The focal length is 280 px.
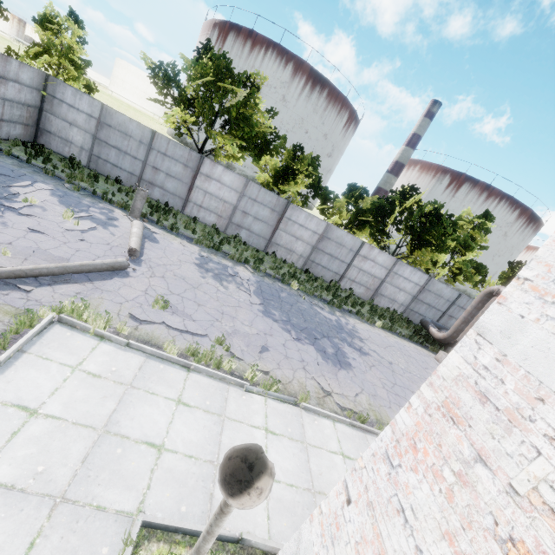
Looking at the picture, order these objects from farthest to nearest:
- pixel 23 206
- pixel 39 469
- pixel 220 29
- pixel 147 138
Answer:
pixel 220 29, pixel 147 138, pixel 23 206, pixel 39 469

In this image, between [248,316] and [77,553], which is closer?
[77,553]

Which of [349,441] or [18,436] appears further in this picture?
[349,441]

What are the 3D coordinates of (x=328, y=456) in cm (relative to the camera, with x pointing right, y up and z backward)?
(115, -405, -627)

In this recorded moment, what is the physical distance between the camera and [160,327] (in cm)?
737

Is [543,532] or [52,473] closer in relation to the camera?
[543,532]

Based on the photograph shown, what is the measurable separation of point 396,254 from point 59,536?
24.9 m

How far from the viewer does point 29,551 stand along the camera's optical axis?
3.10 m

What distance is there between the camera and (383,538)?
2.60 m

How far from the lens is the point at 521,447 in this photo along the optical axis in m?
1.96

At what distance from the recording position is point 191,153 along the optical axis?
1623cm

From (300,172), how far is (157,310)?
59.6 feet

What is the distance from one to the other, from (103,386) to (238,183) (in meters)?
14.3

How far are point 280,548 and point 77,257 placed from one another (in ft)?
28.4

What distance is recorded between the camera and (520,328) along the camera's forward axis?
229cm

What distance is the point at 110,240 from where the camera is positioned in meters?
10.2

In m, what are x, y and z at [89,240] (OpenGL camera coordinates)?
(-6.41, 1.26, -9.47)

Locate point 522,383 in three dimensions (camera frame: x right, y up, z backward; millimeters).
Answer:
(1864, -808, -2111)

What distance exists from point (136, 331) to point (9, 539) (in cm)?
406

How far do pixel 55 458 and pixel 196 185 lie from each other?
1558 centimetres

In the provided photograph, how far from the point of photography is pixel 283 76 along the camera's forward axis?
67500 mm

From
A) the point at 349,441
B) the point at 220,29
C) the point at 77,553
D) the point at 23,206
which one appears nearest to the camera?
the point at 77,553

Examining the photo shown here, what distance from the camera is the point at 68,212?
32.3 ft
